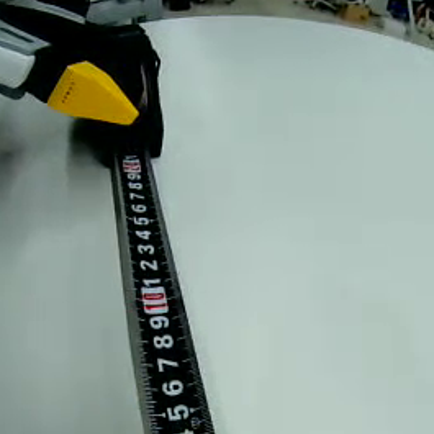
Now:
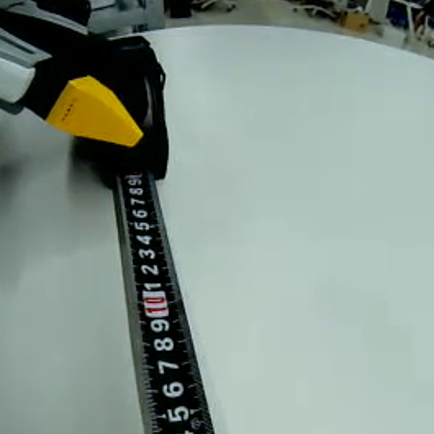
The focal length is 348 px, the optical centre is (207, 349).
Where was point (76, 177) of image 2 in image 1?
[75, 156]
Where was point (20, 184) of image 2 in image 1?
[21, 166]
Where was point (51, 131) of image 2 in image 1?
[51, 114]
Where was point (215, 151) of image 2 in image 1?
[213, 138]
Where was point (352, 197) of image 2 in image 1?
[348, 184]
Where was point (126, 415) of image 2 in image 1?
[122, 390]
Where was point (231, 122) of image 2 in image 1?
[230, 109]
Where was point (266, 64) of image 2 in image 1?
[266, 54]
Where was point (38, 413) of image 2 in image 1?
[36, 389]
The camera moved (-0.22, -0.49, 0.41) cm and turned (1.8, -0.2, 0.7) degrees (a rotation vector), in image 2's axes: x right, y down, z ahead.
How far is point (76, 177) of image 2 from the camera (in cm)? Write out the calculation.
In image 1: (75, 156)
Lens distortion: too large to triangulate
Estimated depth ≈ 19.8 cm
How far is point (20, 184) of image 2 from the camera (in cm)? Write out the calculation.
In image 1: (21, 166)
Lens distortion: too large to triangulate
Estimated depth ≈ 19.9 cm
